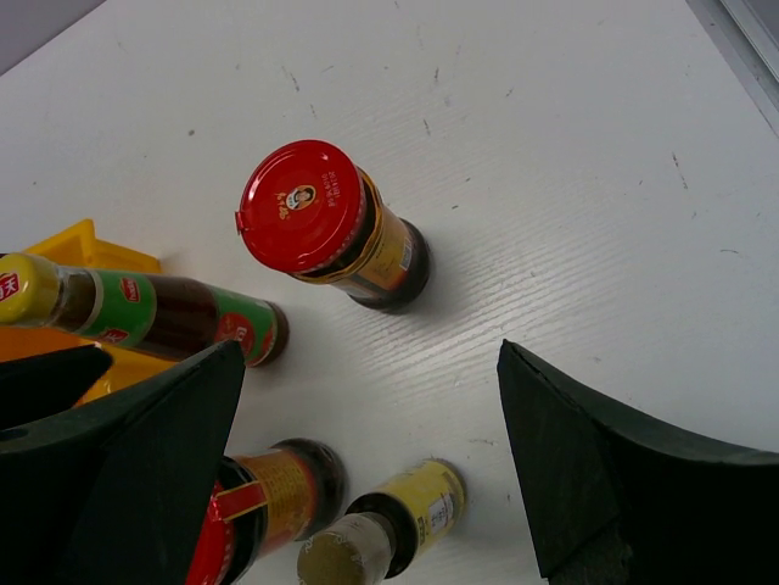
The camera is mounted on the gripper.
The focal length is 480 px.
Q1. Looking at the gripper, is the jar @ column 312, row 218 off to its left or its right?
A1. With the gripper as reference, the jar @ column 312, row 218 sits to the left.

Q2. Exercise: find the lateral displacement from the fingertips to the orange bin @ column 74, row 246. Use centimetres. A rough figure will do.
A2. The off-center distance of the orange bin @ column 74, row 246 from the gripper centerline is 24 cm to the left.

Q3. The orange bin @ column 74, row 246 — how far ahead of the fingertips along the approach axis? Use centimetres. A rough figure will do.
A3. The gripper's remaining advance to be level with the orange bin @ column 74, row 246 is 18 cm.

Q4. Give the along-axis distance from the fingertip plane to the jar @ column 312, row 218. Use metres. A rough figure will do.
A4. The jar @ column 312, row 218 lies ahead of the gripper tips, along the gripper axis, by 0.09 m.

